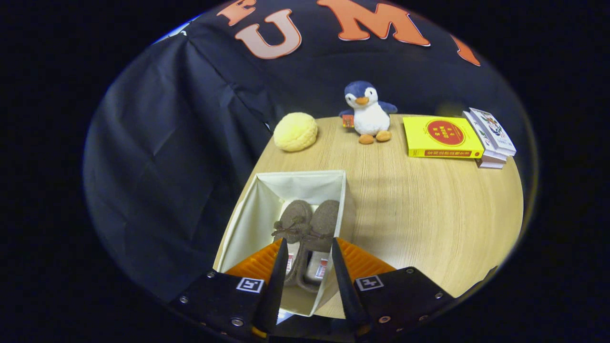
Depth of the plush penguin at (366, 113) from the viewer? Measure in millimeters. ~431 mm
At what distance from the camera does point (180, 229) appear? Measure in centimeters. ~61 cm
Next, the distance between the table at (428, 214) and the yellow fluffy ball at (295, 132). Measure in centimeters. ~50 cm
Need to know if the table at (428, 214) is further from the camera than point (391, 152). no
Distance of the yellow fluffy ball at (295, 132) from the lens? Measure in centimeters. ~53 cm
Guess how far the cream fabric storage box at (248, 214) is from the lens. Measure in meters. ~0.31 m
